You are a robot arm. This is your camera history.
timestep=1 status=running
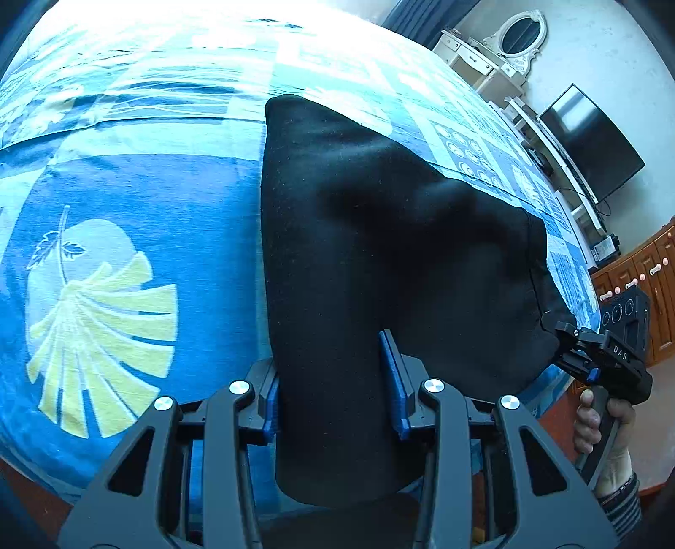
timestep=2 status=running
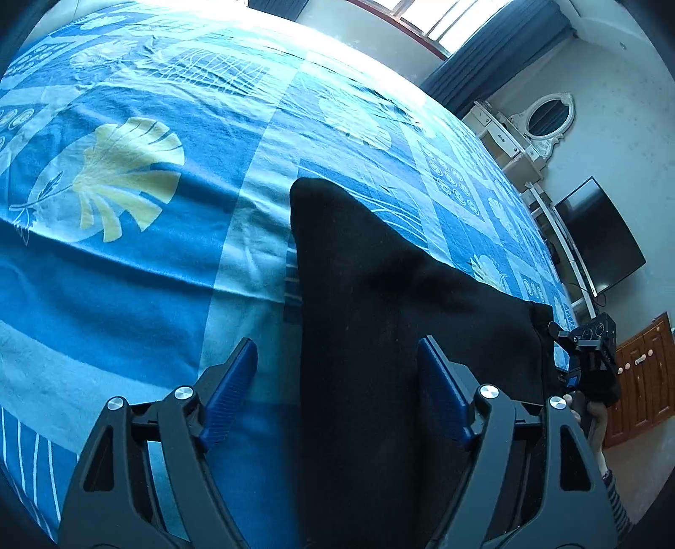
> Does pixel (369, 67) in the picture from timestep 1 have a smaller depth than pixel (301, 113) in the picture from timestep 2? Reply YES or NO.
NO.
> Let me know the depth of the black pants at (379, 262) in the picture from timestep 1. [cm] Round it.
Around 13 cm.
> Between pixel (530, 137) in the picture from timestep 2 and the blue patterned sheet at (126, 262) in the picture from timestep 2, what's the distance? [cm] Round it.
Around 325 cm.
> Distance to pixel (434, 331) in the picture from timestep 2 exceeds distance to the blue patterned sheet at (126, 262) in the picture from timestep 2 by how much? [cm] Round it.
Around 6 cm.
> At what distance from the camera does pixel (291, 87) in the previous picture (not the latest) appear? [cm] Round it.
Around 26 cm.
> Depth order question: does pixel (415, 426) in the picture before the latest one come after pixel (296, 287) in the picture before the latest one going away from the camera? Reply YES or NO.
NO.
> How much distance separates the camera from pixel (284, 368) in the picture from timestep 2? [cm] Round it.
Around 13 cm.
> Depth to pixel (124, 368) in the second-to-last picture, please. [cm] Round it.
Around 10 cm.
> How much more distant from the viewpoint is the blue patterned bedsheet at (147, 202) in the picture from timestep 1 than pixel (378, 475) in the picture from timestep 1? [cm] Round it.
Around 7 cm.
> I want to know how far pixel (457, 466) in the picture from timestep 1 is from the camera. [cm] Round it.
Around 4 cm.
